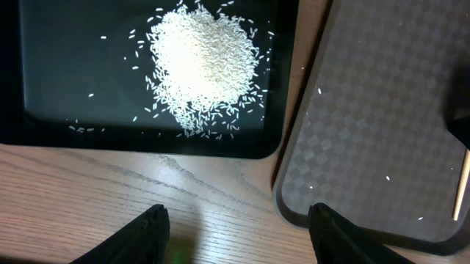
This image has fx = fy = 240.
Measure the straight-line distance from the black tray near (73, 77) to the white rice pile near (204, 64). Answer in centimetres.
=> Roughly 13.4 cm
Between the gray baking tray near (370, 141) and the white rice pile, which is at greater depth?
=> The gray baking tray
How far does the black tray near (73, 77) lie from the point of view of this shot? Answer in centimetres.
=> Roughly 24.0 cm
